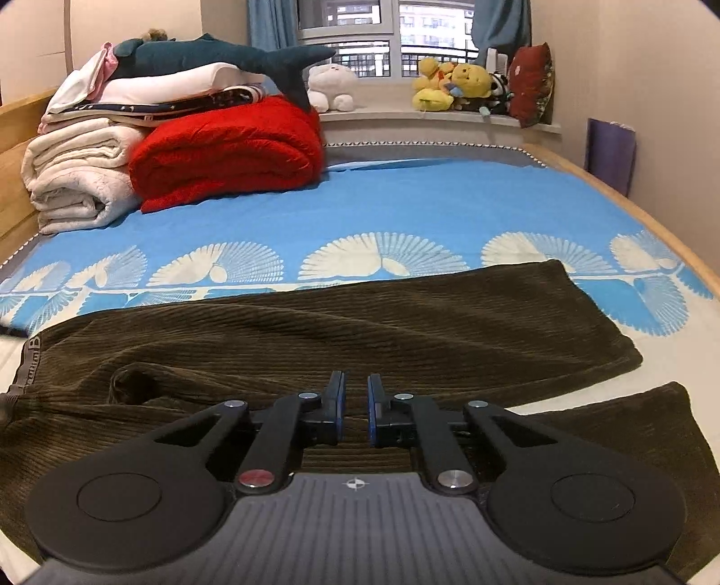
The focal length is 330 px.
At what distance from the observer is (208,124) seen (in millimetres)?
718

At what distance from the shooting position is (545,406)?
300mm

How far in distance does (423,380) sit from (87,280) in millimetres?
719

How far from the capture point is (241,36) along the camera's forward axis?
1.322 metres

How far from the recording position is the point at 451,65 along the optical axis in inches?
45.53

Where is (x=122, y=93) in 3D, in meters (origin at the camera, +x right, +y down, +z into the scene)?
(-0.758, -0.674, 0.725)

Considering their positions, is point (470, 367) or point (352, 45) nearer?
point (470, 367)

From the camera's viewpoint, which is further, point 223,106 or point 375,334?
point 223,106

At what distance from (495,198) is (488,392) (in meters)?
0.588

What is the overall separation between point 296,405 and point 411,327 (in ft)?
0.957

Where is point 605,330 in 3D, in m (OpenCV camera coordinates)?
(0.337, 0.038, 0.364)

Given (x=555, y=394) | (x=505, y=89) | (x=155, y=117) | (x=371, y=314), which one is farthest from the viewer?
(x=505, y=89)

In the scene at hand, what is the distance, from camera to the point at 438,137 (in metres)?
1.202

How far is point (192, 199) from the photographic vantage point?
84.6 cm

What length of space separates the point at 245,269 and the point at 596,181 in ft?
3.234

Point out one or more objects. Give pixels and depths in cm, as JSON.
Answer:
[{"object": "plush shark", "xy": [225, 59], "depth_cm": 77.2}, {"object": "folded red quilt", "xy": [230, 153], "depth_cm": 76.4}]

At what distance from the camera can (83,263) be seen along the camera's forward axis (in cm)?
63.9

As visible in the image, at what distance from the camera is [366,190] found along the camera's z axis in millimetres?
810
